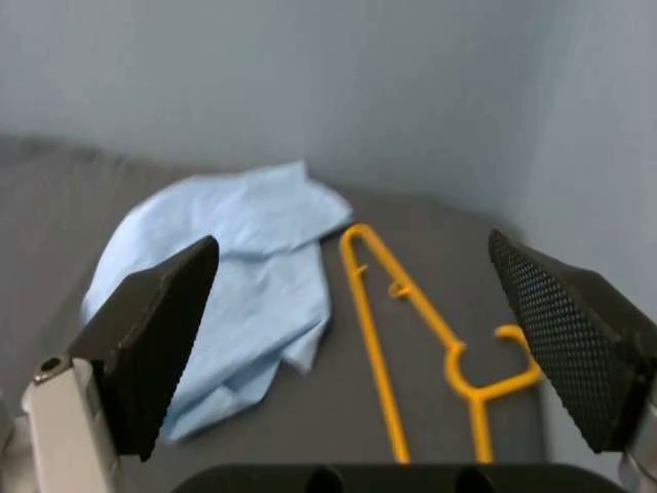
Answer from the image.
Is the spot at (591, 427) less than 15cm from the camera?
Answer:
yes
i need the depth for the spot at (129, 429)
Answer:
7.4cm.
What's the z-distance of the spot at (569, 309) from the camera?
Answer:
Looks like 8.3cm.
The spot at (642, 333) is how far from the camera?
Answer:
Around 7.2cm.
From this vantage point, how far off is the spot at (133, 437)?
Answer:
It's 7.5cm away.
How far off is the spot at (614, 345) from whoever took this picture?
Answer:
I'd say 7.1cm.
